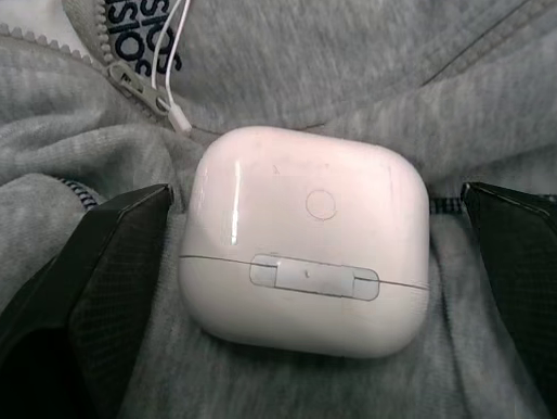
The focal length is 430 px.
Suppose a fan blew on the zip slider from the side that faces away from the centre of the picture. Which way would it get pushed, left or right? right
A puck slides from the zip slider horizontally toward the left border of the image. Will it go over the image's central vertical line? no
